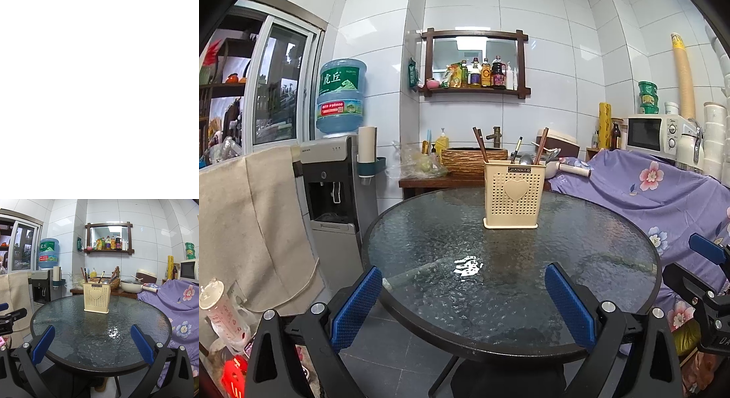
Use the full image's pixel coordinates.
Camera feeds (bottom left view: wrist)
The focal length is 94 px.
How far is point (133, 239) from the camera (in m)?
1.159
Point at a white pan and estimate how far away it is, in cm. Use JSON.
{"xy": [132, 288], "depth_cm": 93.9}
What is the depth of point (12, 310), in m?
0.785
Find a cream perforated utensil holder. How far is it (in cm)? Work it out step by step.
Pixel: (96, 298)
Edge pixels: (94, 312), (97, 283)
Size in the image = √((97 − 94)² + (312 − 283)²) = 29 px
True size ≈ 15.5 cm
Depth = focal length × true size / size in the image = 94 × 15.5 / 29 = 50.2 cm
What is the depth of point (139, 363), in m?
0.172
